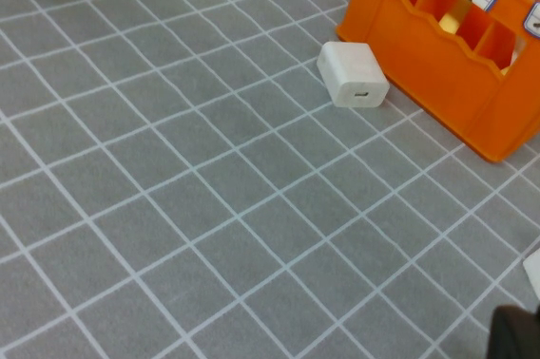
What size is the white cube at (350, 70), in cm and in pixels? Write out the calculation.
Physical size ≈ 6.3 cm
Edges: (338, 41), (367, 107)
Size in the image = √((367 − 338)² + (107 − 41)²) = 72 px
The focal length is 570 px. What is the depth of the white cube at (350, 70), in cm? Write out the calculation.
Depth = focal length × physical size ÷ size in the image = 570 × 6.3 ÷ 72 = 49.9 cm
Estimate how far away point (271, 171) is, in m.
0.419
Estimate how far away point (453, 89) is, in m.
0.503
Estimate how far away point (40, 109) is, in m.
0.398
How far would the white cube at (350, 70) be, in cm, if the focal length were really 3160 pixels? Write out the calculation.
Depth = focal length × physical size ÷ size in the image = 3160 × 6.3 ÷ 72 = 276.5 cm
